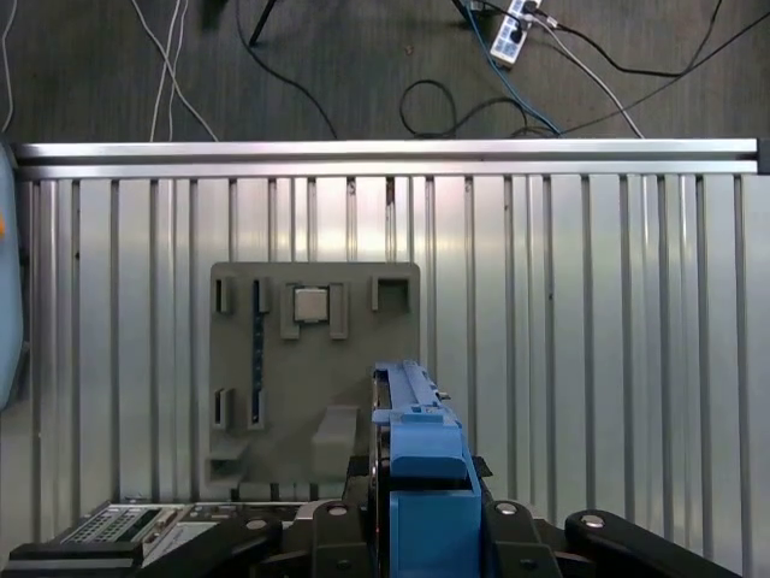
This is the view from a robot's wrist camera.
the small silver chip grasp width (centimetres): 3.2
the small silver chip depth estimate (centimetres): 46.3
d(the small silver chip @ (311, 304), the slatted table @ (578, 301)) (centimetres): 26.9
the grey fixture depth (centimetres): 47.0
